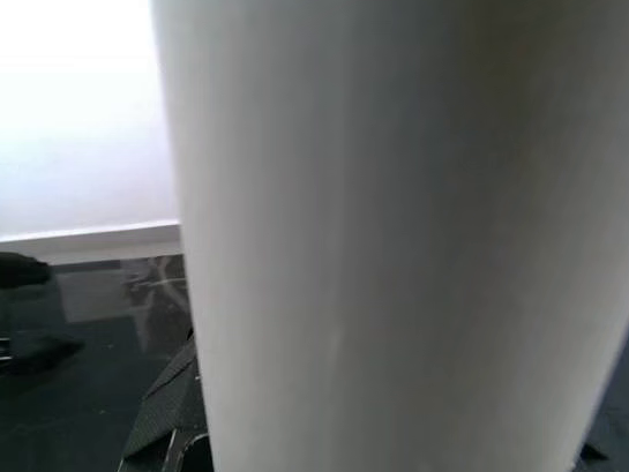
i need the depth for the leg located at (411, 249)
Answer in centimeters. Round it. Around 5 centimeters.
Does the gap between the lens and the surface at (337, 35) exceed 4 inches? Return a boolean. False
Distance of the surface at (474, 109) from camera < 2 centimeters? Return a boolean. False
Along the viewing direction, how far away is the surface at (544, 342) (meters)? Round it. Around 0.05 meters.
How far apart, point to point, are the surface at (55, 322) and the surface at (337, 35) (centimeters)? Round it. Around 37 centimeters.
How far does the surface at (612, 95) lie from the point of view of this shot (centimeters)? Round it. Around 4 centimeters.
